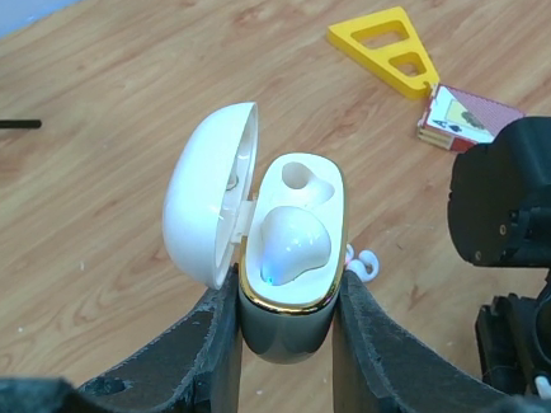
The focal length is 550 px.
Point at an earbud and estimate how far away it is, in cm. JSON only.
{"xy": [295, 234], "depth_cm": 11.3}
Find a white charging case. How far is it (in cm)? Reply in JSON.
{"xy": [212, 219], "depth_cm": 10.6}
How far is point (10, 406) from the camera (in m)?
0.03
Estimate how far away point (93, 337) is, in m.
0.41
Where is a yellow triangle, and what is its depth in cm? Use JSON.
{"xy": [403, 54], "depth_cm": 58.1}
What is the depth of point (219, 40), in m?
0.60
